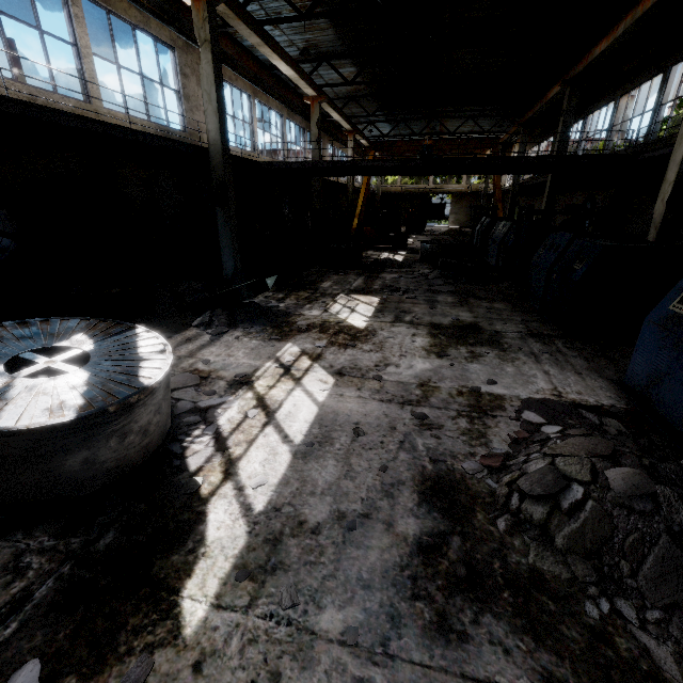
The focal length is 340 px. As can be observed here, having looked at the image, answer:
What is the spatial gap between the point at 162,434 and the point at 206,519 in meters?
1.20

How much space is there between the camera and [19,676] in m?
1.86

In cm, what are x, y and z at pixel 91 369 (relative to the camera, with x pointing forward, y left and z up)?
(322, 236, -27)

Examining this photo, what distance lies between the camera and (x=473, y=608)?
2.22m

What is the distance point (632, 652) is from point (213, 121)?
12.9 metres

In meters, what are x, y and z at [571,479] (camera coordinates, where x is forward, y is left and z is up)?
(2.83, -1.91, -1.15)

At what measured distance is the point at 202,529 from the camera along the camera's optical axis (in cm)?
274

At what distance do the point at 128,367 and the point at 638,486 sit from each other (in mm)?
4527

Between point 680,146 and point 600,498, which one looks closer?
point 600,498

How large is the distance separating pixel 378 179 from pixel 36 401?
44544 millimetres

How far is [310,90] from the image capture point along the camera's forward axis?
17.2 metres

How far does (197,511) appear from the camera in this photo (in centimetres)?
290

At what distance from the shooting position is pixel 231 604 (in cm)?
223

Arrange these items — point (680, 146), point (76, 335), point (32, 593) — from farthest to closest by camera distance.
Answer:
point (680, 146) → point (76, 335) → point (32, 593)

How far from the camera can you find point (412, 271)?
13547 millimetres

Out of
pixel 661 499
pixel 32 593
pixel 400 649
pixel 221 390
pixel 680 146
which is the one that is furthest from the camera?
pixel 680 146

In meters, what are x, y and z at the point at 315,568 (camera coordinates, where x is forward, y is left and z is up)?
(2.46, 0.19, -1.63)

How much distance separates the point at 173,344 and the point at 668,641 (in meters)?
6.91

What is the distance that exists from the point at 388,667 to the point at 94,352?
3640 mm

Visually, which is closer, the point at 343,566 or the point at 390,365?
the point at 343,566

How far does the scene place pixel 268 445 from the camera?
12.2 feet

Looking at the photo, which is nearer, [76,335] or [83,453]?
[83,453]

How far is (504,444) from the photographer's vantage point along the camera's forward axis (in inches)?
148
